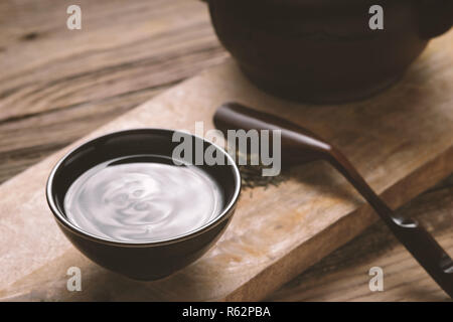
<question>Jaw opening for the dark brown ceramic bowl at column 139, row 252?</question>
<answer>approximately 81 millimeters</answer>
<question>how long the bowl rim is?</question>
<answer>approximately 84 millimeters</answer>
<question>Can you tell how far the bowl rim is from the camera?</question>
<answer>approximately 453 millimeters</answer>
